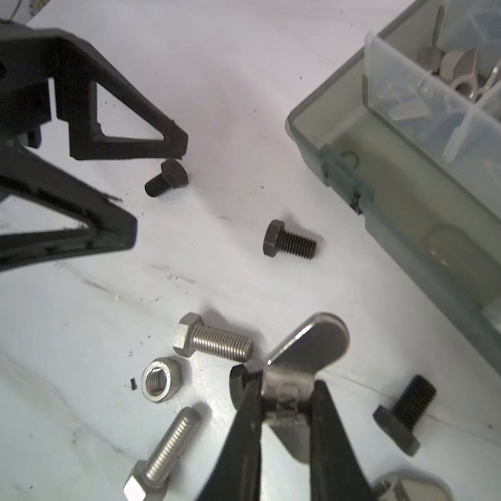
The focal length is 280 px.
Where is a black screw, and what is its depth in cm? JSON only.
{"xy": [280, 241], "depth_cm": 18.7}
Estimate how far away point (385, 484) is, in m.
0.147
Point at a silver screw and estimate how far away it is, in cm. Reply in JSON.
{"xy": [197, 336], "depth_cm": 18.4}
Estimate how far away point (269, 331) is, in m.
0.190
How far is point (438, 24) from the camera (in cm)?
19.2
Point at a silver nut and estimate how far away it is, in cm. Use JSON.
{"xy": [160, 385], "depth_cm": 19.4}
